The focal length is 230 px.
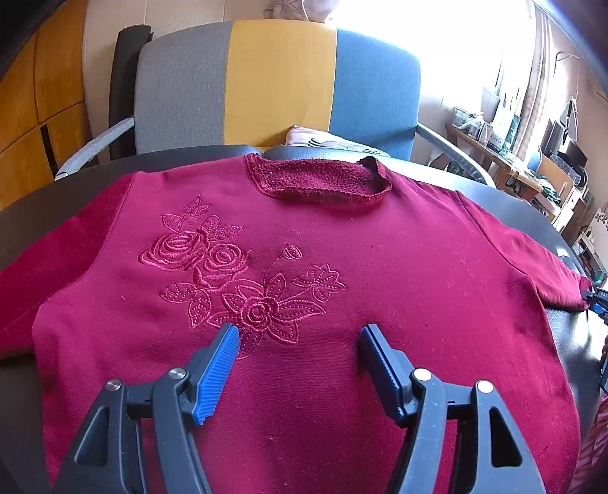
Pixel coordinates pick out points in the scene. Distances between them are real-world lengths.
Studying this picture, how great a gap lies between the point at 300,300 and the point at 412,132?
0.952 m

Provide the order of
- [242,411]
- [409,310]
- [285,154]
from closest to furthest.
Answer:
[242,411] → [409,310] → [285,154]

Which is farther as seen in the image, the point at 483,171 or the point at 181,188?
the point at 483,171

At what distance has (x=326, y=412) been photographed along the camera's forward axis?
0.293 feet

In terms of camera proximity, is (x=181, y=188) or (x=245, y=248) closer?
(x=245, y=248)

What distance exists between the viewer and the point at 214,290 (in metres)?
0.127

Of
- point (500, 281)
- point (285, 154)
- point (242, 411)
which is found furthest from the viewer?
point (285, 154)

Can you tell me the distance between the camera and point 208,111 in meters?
0.633

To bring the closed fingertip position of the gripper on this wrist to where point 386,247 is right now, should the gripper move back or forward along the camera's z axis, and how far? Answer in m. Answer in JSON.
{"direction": "forward", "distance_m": 0.031}

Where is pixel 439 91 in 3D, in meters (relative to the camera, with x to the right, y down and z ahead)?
(0.767, -0.952, 0.835)

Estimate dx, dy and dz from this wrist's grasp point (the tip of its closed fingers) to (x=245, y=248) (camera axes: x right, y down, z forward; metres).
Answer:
(-0.035, -0.045, 0.019)

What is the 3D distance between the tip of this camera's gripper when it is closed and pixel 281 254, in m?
0.046

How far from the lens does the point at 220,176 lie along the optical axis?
0.667 feet

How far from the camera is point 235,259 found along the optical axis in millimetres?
143

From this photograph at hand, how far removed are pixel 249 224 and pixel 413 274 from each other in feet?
0.399

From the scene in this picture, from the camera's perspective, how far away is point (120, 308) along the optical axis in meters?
0.107

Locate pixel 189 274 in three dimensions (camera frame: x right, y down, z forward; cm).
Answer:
(-6.7, 0.6, 13.1)

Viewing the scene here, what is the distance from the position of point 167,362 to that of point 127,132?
38.32 inches

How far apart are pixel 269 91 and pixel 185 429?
85.8 centimetres

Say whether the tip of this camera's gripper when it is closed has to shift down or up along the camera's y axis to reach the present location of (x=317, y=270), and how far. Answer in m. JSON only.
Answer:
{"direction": "up", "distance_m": 0.031}

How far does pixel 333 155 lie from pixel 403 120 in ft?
2.236

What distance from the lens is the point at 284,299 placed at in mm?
127

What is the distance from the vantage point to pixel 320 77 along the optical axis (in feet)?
1.999

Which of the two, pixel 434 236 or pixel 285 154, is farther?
pixel 285 154

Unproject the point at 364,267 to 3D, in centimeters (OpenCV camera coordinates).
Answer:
(4.2, 0.2, 14.7)

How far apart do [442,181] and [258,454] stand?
1.396ft

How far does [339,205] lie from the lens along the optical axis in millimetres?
189
